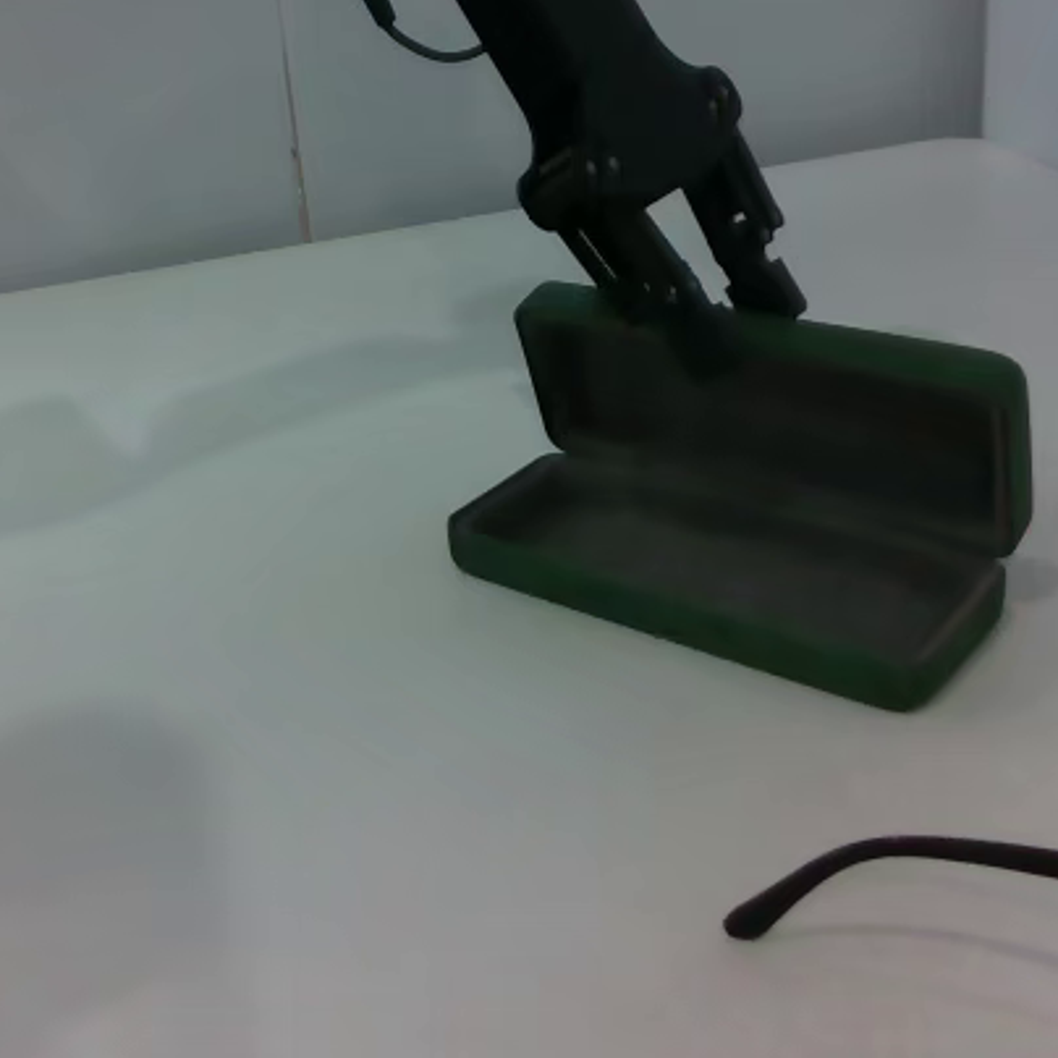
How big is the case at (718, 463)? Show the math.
Real span ~ 15.8 cm
Edges: (542, 410), (1008, 552)
Apparent span = sqrt((1008 - 542)**2 + (552 - 410)**2) = 487 px
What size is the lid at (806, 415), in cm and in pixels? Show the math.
Real span ~ 16.5 cm
Edges: (527, 357), (1029, 462)
Apparent span = sqrt((1029 - 527)**2 + (462 - 357)**2) = 513 px
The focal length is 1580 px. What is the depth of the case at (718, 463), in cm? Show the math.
Depth = focal length * real span / apparent span = 1580 * 15.8 / 487 = 51.3 cm
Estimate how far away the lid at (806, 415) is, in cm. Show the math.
Depth = focal length * real span / apparent span = 1580 * 16.5 / 513 = 50.8 cm
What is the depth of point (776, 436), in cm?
49.9
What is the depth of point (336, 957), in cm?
37.6
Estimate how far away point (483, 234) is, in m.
0.807
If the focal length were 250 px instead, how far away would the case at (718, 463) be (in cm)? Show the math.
Depth = focal length * real span / apparent span = 250 * 15.8 / 487 = 8.1 cm
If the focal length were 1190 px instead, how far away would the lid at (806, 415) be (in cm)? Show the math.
Depth = focal length * real span / apparent span = 1190 * 16.5 / 513 = 38.3 cm
